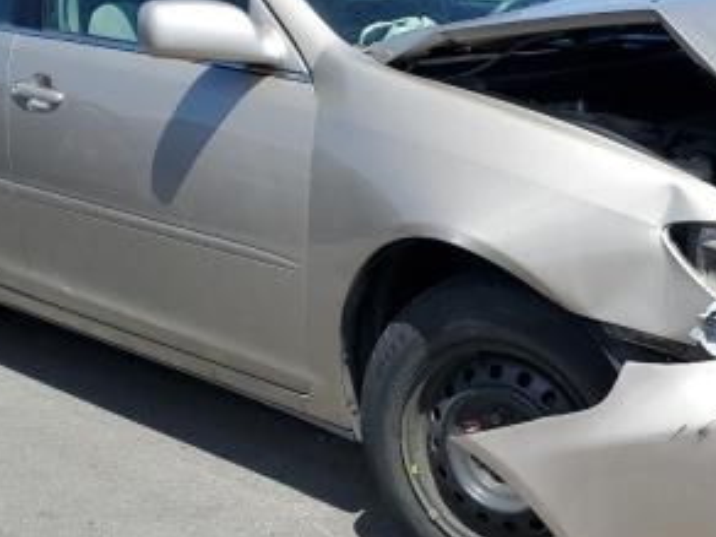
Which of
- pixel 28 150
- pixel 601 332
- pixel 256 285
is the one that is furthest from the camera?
pixel 28 150

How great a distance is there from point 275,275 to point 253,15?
0.67m

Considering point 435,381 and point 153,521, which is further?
point 153,521

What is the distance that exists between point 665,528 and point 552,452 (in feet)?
0.85

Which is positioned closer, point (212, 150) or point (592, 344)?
point (592, 344)

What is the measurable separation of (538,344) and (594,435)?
29 centimetres

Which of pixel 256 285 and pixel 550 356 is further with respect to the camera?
pixel 256 285

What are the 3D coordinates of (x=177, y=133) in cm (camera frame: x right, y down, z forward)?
(-47, -35, 352)

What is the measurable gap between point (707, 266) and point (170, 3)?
1.44 meters

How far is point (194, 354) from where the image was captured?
12.1ft

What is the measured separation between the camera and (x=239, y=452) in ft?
13.3

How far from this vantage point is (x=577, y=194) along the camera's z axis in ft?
8.77

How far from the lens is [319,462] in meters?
3.98

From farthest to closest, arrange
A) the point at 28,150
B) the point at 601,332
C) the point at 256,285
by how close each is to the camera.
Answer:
the point at 28,150
the point at 256,285
the point at 601,332

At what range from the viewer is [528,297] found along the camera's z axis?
2794 millimetres

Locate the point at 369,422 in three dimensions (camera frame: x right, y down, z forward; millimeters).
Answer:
(27, 363, 3150)

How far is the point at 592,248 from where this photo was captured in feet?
8.59

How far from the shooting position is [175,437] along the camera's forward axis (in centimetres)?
416

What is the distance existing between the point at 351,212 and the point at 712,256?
2.88 ft

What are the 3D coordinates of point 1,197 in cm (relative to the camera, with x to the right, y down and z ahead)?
(-110, -22, 420)

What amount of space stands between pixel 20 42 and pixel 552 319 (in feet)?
6.94

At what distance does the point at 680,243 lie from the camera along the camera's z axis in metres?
2.61

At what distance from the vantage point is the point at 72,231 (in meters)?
3.95
